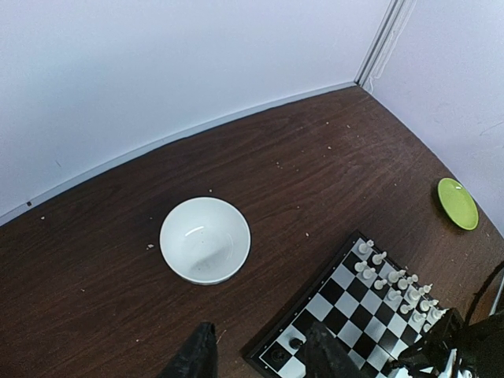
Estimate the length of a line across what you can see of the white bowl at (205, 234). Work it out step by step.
Actual size ~ 11.7 cm
Opposite edges: (160, 241), (250, 241)
Size in the image = 250 - 160 = 90 px
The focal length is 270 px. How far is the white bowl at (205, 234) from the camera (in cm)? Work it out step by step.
Depth = focal length * actual size / size in the image = 270 * 11.7 / 90 = 35.1 cm
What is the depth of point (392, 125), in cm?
67.5
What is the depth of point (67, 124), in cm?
34.2
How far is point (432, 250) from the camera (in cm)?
46.6
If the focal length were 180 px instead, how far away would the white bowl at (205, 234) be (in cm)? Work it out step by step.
Depth = focal length * actual size / size in the image = 180 * 11.7 / 90 = 23.4 cm
